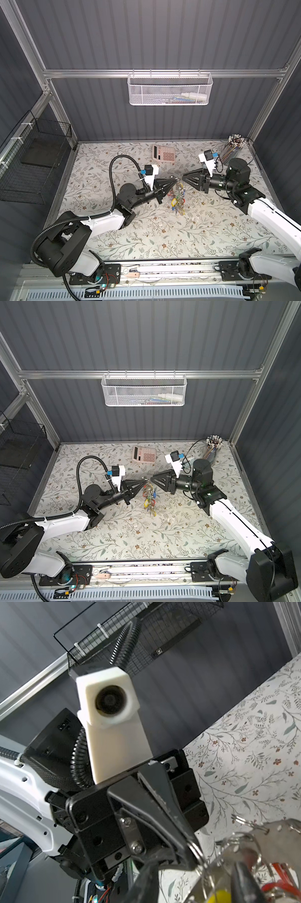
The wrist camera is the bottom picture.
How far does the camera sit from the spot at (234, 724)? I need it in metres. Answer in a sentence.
The spot at (234, 724) appears at a camera distance of 0.653 metres.

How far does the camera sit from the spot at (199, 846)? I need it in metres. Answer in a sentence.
The spot at (199, 846) appears at a camera distance of 0.126 metres.

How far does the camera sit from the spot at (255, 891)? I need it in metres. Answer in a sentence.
The spot at (255, 891) appears at a camera distance of 0.073 metres.

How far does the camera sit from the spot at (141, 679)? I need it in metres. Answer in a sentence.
The spot at (141, 679) appears at a camera distance of 0.716 metres.

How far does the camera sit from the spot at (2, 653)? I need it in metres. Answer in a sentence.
The spot at (2, 653) appears at a camera distance of 0.654 metres.

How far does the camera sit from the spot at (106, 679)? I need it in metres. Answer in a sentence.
The spot at (106, 679) appears at a camera distance of 0.162 metres.

